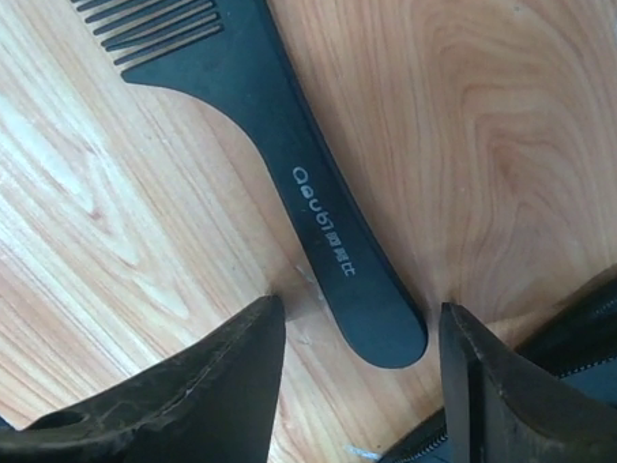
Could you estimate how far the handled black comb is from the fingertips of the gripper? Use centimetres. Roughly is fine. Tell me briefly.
The straight-line distance between the gripper tips and the handled black comb is 8 cm.
